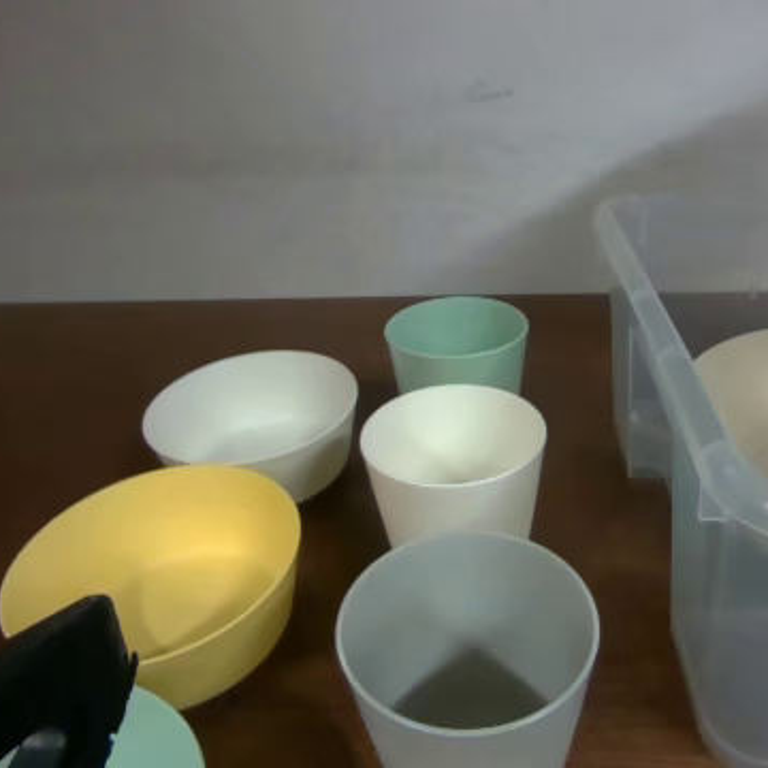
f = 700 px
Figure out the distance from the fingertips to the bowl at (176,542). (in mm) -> The gap is 289 millimetres.
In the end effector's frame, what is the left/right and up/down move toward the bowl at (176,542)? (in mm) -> The alignment correction needed for the bowl at (176,542) in the tool frame is 144 millimetres left and 149 millimetres down.
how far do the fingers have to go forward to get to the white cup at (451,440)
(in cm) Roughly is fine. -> I'd say 22 centimetres.
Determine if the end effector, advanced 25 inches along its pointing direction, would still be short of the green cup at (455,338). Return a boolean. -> False
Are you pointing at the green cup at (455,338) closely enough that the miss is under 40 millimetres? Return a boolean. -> False
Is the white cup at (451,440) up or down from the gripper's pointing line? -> For pointing at the white cup at (451,440), the required vertical shift in the end effector's frame is down.
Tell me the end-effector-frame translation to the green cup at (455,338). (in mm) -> The gripper should go 7 millimetres left, 83 millimetres down and 310 millimetres forward.
